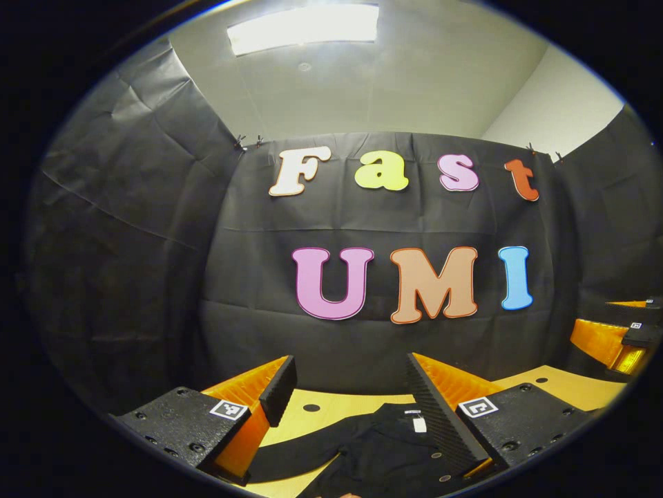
nearer of point (323,143) and point (456,151) = Point (456,151)
point (306,368) camera depth = 0.682 m
point (426,113) depth = 1.731 m
point (450,275) camera range = 0.666 m
point (266,292) distance to camera = 0.804 m
